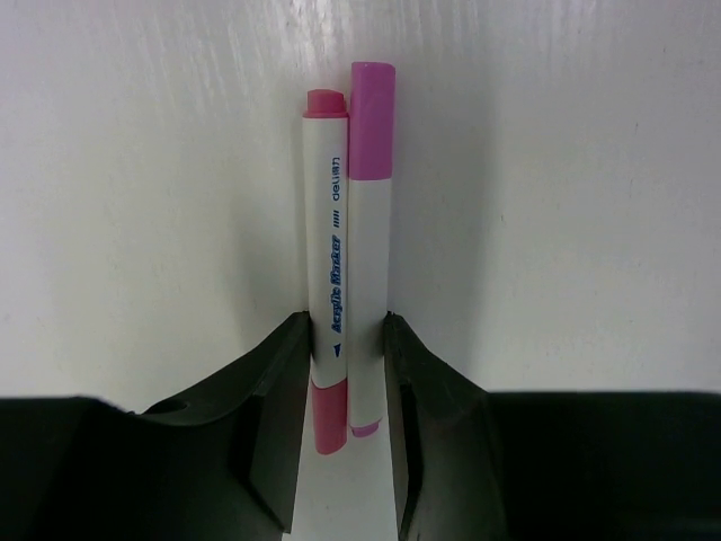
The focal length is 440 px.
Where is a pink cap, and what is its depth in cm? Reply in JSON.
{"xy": [372, 78], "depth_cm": 11.2}
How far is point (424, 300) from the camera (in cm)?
14.8
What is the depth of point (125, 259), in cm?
14.2
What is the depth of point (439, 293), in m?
0.147
